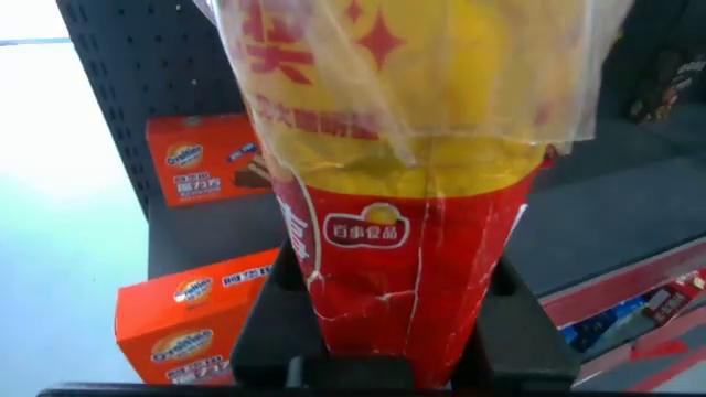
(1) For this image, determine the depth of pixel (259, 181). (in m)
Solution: 0.493 m
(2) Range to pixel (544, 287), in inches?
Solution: 16.4 in
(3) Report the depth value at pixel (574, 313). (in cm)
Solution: 44.0 cm
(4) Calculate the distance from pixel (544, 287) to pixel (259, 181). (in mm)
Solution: 380 mm
